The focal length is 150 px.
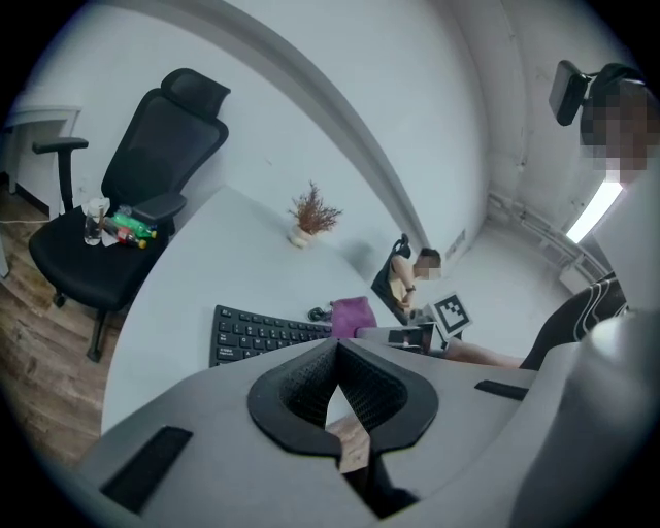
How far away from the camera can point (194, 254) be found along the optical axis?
0.238m

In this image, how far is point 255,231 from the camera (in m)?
0.516

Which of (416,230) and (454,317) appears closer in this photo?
(454,317)

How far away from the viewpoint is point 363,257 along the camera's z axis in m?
1.532

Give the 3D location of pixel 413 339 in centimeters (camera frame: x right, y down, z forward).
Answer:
(12.5, 12.0, 21.9)

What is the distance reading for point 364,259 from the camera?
1.553m

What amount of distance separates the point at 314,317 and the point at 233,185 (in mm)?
839

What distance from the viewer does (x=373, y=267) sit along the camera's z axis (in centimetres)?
171.5

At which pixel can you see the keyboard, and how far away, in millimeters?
(263, 333), 207 millimeters

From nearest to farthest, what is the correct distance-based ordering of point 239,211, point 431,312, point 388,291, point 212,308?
point 212,308
point 431,312
point 239,211
point 388,291

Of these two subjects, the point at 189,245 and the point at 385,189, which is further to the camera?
the point at 385,189

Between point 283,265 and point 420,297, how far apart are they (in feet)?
10.211

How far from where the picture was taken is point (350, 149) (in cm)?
86.8

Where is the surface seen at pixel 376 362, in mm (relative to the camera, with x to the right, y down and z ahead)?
(23, 53, 75)

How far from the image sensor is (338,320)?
26.9 cm

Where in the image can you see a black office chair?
(139, 197)

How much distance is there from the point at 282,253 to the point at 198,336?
1.324 ft

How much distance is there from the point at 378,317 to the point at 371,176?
97.3cm

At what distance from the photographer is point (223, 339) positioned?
6.21 inches
